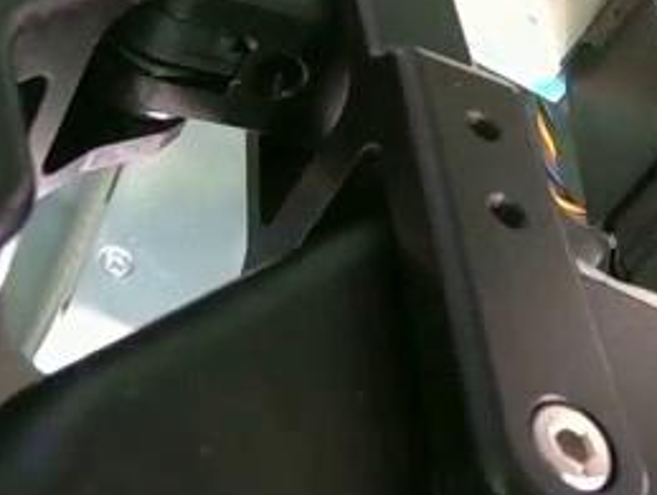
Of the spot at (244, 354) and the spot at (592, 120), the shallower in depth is the spot at (244, 354).
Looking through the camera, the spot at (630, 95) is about 0.142 meters away.
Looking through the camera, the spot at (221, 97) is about 0.112 meters away.
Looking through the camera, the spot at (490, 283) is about 0.075 meters away.
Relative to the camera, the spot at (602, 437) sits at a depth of 0.069 meters.
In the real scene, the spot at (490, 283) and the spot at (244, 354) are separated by 0.019 meters, point to point.
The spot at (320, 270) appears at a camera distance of 0.080 meters.
